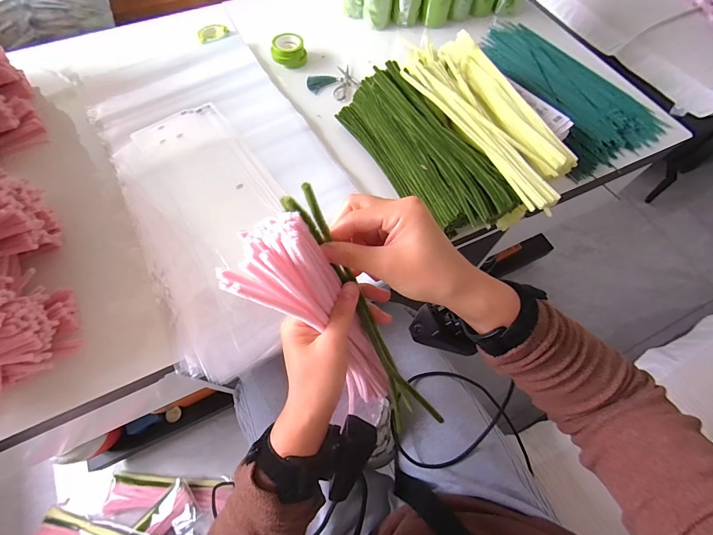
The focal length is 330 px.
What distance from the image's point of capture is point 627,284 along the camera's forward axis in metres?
1.125

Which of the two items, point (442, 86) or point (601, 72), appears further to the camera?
point (601, 72)

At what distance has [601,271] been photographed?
3.726 feet

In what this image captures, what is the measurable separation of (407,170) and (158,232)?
1.246 ft

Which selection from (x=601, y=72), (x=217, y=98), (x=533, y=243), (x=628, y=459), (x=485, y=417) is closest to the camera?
(x=628, y=459)

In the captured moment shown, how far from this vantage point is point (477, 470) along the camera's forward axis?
447mm

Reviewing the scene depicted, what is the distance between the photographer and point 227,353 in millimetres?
409

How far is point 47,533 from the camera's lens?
29.48 inches

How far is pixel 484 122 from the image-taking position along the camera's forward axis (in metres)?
0.484

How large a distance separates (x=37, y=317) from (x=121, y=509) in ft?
2.254

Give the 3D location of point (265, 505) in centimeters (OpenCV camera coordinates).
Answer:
(-6.8, 17.8, 24.6)

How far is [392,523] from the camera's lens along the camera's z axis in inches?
16.73

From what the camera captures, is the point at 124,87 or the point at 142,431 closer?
the point at 124,87

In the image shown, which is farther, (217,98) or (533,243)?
(533,243)

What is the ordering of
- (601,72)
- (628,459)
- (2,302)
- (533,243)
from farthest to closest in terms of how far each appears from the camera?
1. (533,243)
2. (601,72)
3. (2,302)
4. (628,459)

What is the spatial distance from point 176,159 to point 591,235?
1294 mm

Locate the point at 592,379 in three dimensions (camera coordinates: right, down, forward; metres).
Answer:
(0.196, 0.093, 0.274)

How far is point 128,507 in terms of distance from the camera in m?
0.783

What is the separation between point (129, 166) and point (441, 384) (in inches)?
23.67

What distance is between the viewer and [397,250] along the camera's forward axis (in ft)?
0.729

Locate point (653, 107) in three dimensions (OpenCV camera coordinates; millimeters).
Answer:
(601, -324, 667)

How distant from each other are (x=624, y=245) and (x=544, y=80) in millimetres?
813

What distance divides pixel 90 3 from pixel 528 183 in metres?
1.830
